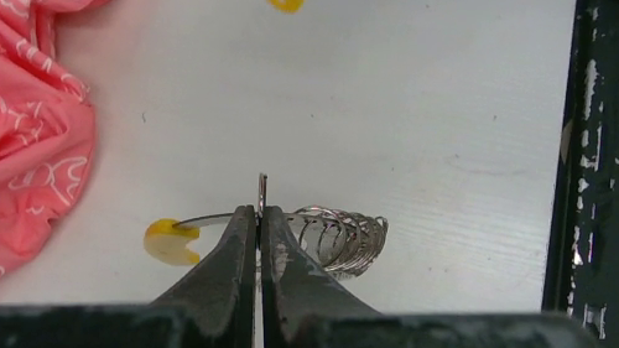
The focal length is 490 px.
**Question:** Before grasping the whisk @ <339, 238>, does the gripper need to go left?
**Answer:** no

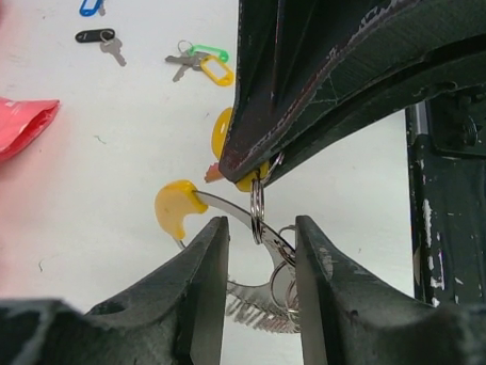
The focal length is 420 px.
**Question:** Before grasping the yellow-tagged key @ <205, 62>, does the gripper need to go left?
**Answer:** yes

